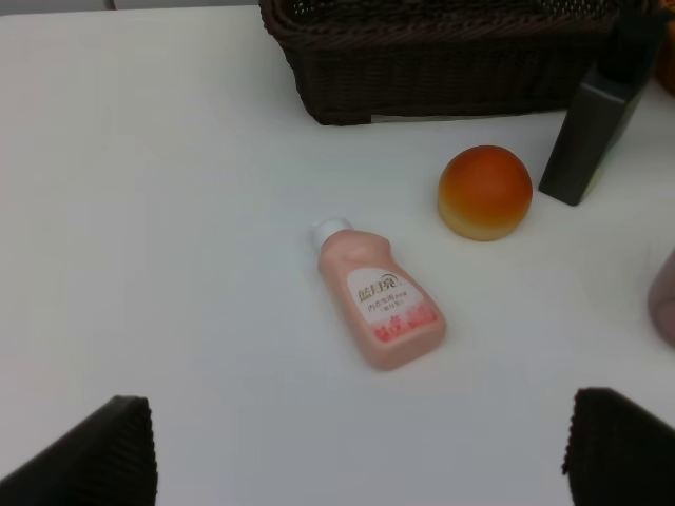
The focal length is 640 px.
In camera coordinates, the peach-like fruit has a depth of 448 mm.
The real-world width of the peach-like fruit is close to 66 mm.
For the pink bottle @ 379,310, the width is 50 mm.
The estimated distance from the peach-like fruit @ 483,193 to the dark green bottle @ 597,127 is 85 mm.
